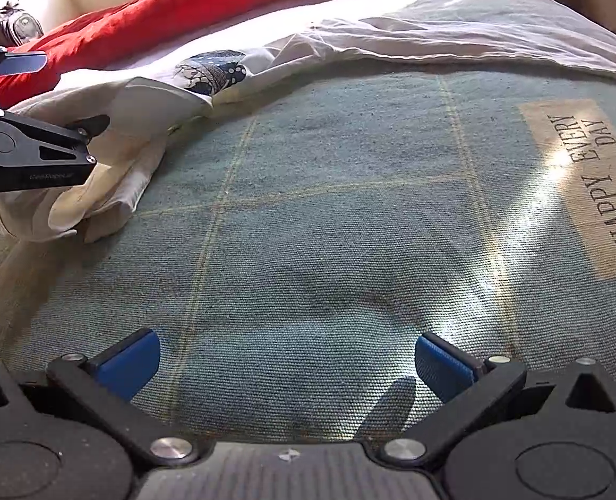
Question: What is the distance between the camera and the long pale cloth @ 462,32?
[A] 14 inches
[B] 28 inches
Answer: A

Question: What is the distance between the camera and the teal blanket @ 356,223?
[A] 13 inches
[B] 6 inches
[C] 20 inches
[D] 9 inches
Answer: D

Question: What is the distance between the camera and pixel 158,312?
[A] 8 inches
[B] 15 inches
[C] 5 inches
Answer: A

Question: What is the distance between the camera and pixel 36,22?
[A] 61 inches
[B] 38 inches
[C] 14 inches
[D] 23 inches
Answer: A

Question: What is the distance between the camera and pixel 287,270?
[A] 15 inches
[B] 8 inches
Answer: B

Question: What is the distance between the camera and pixel 4,165?
[A] 6 inches
[B] 11 inches
Answer: A

